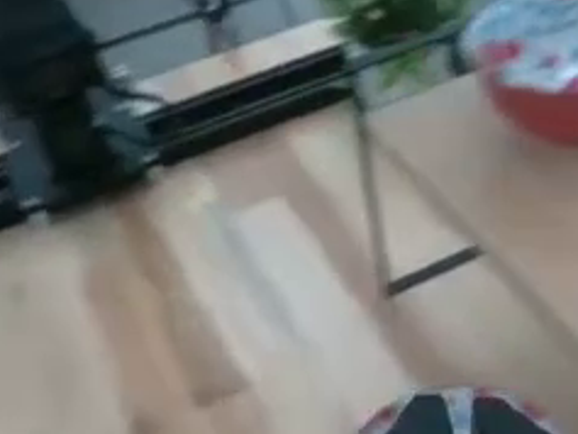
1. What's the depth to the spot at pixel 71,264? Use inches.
26.3 inches
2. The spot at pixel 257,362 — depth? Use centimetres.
54.4 centimetres
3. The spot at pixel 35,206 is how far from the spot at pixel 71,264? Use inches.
3.1 inches
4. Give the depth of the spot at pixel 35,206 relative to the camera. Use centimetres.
71.4 centimetres
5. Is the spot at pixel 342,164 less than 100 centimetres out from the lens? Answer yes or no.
yes
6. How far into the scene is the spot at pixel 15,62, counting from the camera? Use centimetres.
65.0 centimetres
